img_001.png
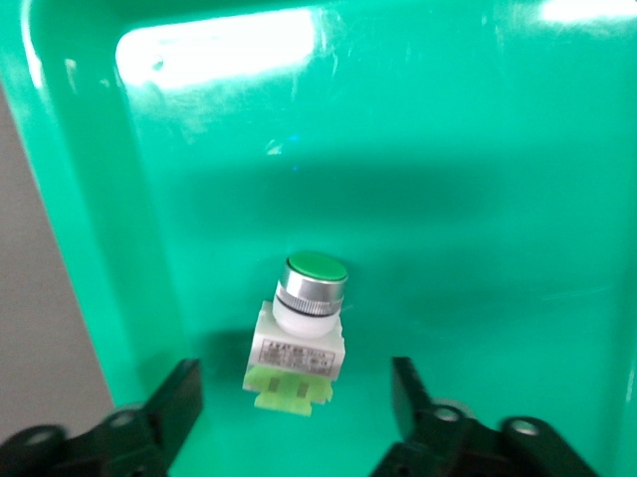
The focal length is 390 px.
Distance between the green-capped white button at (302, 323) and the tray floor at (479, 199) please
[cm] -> 9.1 centimeters
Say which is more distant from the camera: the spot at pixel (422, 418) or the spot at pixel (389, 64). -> the spot at pixel (389, 64)
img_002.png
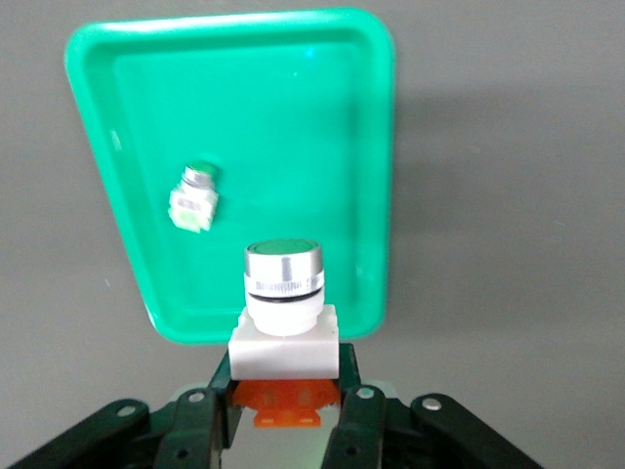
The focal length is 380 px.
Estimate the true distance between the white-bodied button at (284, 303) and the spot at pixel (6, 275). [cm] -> 46.1 centimeters
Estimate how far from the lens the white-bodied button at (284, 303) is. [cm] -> 12.7 centimeters
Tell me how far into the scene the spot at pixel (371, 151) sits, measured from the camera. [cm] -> 33.6 centimeters
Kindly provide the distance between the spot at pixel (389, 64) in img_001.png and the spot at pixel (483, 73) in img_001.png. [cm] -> 3.7 centimeters
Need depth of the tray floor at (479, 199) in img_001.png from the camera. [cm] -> 16.5 centimeters
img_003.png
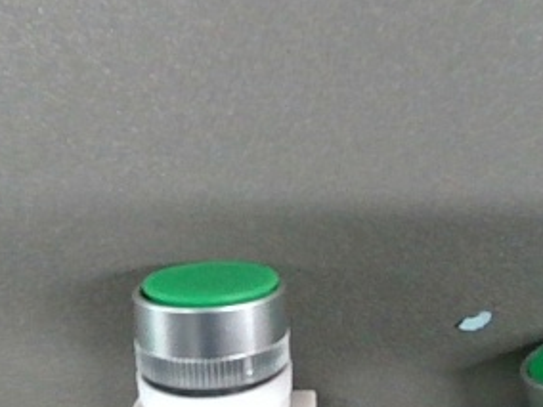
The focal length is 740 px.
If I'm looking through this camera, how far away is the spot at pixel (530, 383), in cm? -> 13.9 centimeters
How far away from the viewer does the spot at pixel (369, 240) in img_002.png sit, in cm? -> 38.4 centimeters
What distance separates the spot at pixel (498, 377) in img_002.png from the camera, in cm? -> 51.3 centimeters
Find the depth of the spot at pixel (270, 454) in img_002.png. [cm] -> 59.8 centimeters
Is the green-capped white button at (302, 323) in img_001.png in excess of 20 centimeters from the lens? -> no
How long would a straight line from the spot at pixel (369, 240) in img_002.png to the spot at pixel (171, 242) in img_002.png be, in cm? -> 21.3 centimeters
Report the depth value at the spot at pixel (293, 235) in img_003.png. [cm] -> 14.8 centimeters
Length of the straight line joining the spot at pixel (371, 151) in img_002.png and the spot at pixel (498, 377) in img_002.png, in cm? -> 37.7 centimeters
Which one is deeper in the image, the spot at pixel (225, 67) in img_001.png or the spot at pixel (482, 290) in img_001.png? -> the spot at pixel (482, 290) in img_001.png
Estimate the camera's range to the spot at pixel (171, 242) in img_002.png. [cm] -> 41.0 centimeters
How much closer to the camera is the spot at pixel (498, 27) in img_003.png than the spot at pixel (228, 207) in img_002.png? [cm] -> 24.6 centimeters
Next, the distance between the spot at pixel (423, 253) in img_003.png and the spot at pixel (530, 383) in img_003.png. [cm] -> 3.2 centimeters
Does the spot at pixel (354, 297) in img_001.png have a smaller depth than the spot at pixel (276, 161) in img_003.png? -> no
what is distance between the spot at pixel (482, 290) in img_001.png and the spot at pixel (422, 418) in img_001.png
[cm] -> 8.6 centimeters
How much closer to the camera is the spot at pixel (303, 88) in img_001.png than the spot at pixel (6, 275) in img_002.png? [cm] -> 28.3 centimeters
